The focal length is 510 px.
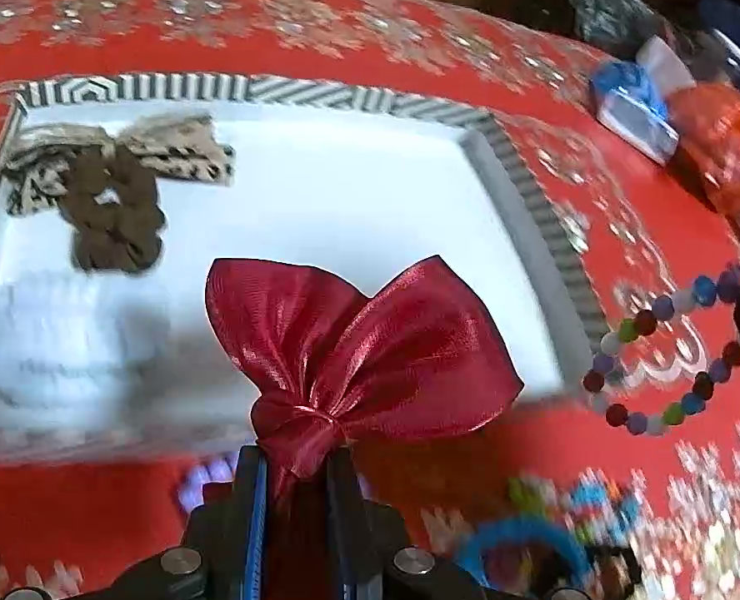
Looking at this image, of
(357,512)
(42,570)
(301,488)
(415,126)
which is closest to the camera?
(357,512)

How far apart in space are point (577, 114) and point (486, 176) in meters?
0.252

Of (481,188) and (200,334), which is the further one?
(481,188)

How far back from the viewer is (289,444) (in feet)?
0.357

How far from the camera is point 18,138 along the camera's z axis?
0.213m

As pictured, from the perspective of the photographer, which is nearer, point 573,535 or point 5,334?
point 5,334

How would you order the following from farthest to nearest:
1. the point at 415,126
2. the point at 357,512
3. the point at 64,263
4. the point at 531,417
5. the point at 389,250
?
the point at 415,126
the point at 389,250
the point at 531,417
the point at 64,263
the point at 357,512

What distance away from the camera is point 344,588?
67 millimetres

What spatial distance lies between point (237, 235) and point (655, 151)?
518mm

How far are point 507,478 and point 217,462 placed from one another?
0.470ft

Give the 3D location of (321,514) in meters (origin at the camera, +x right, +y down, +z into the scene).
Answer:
(-0.010, 0.046, 0.103)

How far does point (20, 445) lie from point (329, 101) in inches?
10.93

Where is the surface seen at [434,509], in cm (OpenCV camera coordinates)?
(3.2, 9.5, 22.2)

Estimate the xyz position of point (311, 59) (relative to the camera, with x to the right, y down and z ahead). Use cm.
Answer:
(-4.4, -20.7, 40.5)

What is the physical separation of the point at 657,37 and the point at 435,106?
0.430 metres

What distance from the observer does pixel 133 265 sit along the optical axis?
8.72 inches

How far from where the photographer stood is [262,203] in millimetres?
286

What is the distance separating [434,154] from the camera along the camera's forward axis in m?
0.369

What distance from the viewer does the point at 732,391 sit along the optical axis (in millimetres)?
361

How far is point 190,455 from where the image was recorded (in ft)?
0.644

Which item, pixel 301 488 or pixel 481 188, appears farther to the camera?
pixel 481 188

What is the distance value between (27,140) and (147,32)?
0.214 meters

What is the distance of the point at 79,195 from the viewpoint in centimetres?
23.1
